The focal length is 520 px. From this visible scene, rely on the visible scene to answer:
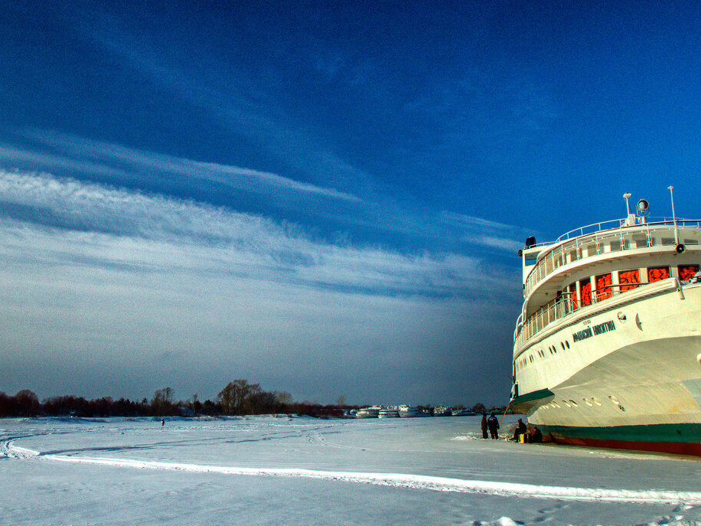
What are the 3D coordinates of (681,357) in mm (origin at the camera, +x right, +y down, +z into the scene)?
(8933, 2537, 13823)

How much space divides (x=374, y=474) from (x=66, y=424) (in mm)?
53565

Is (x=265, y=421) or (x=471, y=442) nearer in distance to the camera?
(x=471, y=442)

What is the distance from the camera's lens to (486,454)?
57.9 feet

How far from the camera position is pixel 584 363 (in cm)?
1627

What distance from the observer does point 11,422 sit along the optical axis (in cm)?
5530

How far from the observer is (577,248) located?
1933 centimetres

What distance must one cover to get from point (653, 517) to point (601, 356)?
30.2ft

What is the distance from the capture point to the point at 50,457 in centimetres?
1780

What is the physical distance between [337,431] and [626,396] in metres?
29.1

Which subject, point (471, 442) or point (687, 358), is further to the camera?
point (471, 442)

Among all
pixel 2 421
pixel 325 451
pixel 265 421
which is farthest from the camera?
pixel 265 421

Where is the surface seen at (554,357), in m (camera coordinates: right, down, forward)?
(7.37, 3.42, 18.59)

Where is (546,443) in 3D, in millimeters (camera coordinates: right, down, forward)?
(8980, 8245, 23551)

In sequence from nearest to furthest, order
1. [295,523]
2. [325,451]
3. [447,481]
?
[295,523] < [447,481] < [325,451]

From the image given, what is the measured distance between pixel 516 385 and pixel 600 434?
368 inches

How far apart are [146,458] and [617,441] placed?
1541 cm

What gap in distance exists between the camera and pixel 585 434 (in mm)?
18901

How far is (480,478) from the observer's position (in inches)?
433

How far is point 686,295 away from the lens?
13.4 metres

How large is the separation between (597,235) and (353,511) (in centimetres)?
1563

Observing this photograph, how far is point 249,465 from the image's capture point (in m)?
14.3
